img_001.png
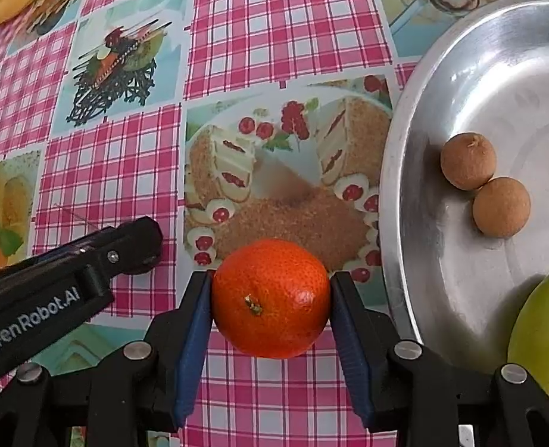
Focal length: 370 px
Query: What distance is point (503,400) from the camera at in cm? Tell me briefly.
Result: It's roughly 6.1 cm from the lens.
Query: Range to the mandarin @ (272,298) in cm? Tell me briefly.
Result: 10.7 cm or so.
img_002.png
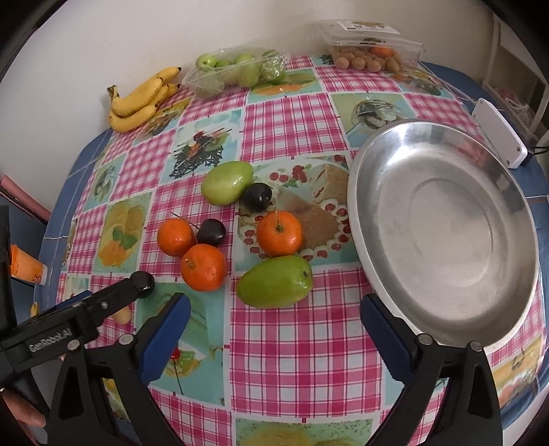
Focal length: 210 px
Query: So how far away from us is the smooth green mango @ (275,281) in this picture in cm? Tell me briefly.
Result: Roughly 14.0 cm from the viewpoint.
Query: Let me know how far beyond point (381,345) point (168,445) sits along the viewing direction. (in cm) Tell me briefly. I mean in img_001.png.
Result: Depth difference is 7.9 cm.
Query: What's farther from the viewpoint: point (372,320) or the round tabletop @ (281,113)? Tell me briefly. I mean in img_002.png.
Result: The round tabletop @ (281,113) is further.
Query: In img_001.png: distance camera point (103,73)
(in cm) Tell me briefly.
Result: I'd estimate 23.8 cm.
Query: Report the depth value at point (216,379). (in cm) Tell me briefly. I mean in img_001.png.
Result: I'd say 16.8 cm.
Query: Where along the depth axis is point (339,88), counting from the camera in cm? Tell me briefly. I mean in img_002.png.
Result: Around 25.1 cm.
